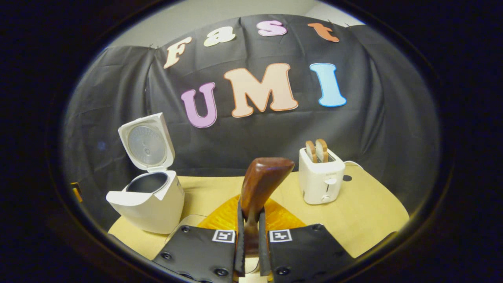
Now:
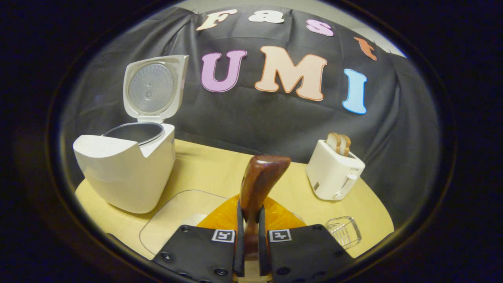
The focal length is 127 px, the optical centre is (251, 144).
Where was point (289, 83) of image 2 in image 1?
[261, 102]
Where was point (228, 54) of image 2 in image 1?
[200, 89]
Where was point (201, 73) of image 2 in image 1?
[186, 113]
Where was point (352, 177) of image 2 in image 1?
[330, 181]
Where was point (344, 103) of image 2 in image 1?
[320, 100]
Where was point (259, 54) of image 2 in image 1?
[225, 81]
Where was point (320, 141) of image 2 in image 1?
[300, 151]
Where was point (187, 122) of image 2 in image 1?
[191, 158]
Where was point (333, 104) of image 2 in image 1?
[310, 106]
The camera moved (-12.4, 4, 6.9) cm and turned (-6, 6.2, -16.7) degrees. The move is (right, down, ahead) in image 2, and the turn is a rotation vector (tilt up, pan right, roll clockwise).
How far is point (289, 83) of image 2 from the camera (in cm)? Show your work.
Same point in image 1: (261, 102)
Lens distortion: too large to triangulate
Estimated depth ~ 55.8 cm
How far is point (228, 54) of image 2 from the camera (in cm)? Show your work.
Same point in image 1: (200, 89)
Lens distortion: too large to triangulate
Estimated depth ~ 53.5 cm
